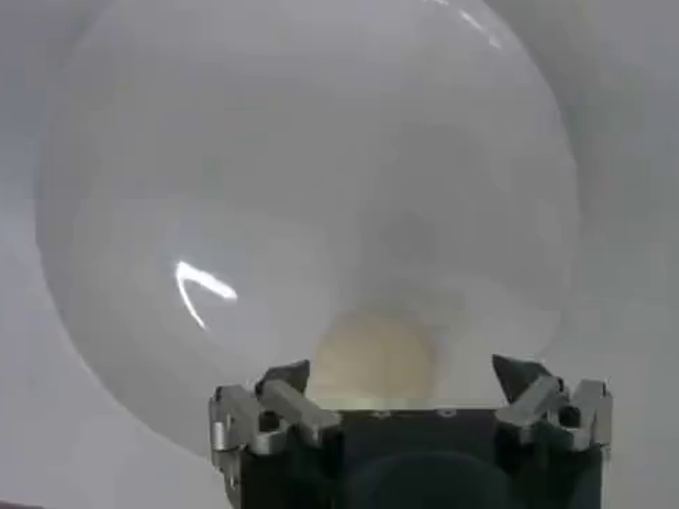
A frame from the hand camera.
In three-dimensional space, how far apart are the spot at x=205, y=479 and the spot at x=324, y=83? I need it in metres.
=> 0.27 m
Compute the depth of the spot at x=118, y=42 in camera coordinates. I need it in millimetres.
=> 251 mm
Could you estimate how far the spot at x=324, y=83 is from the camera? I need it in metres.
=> 0.27 m
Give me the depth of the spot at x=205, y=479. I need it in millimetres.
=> 315 mm
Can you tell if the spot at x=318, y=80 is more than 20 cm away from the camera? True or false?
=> true
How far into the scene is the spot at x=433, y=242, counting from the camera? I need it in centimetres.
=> 28 cm
